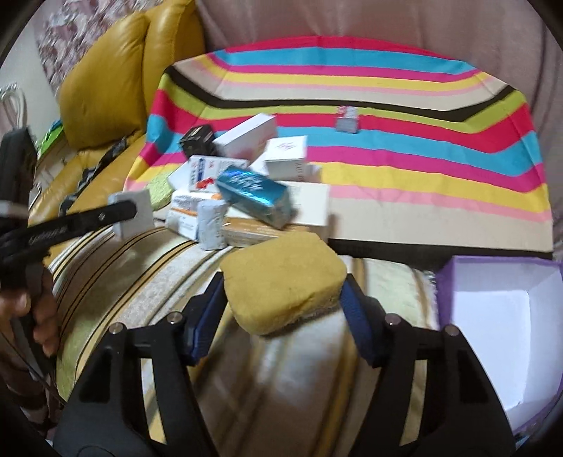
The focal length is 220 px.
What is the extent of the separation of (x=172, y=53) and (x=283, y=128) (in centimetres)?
38.7

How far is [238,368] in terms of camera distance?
9.6 centimetres

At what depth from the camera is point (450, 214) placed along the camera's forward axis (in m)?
0.217

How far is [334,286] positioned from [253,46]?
735 millimetres

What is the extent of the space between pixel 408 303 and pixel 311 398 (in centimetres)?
10.0

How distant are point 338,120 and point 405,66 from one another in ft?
1.270

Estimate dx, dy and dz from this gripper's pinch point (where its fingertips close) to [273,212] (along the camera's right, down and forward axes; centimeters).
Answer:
(-0.9, -4.2, 3.9)

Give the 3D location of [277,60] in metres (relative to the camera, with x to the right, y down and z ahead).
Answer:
(-0.020, -0.481, 0.526)

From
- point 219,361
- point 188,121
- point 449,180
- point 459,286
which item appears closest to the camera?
point 219,361

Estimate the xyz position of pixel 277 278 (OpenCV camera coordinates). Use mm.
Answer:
(-3, 30, 109)

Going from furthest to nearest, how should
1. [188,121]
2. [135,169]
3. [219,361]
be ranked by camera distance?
1. [188,121]
2. [135,169]
3. [219,361]

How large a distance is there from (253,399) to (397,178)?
29.0 centimetres

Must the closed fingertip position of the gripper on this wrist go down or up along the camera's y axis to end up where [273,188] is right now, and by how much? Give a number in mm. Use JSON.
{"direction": "up", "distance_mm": 61}

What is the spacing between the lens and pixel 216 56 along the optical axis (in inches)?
20.21

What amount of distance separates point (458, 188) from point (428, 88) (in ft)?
1.232

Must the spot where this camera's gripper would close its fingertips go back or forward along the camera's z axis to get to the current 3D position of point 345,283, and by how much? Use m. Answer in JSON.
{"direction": "back", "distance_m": 0.022}

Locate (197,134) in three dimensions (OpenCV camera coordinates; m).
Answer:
(-0.112, -0.110, 0.249)

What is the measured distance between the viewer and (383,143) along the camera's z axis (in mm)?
317

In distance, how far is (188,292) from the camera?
0.141m

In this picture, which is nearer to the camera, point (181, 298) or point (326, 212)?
point (181, 298)

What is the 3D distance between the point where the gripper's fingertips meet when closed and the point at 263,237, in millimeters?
69

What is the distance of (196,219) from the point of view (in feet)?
0.717

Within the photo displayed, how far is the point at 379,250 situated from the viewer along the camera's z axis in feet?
0.694

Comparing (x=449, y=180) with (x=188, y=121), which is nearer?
(x=449, y=180)

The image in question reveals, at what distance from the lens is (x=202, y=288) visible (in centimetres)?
14.5

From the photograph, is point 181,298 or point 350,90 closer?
point 181,298

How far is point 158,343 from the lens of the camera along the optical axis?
0.187 ft
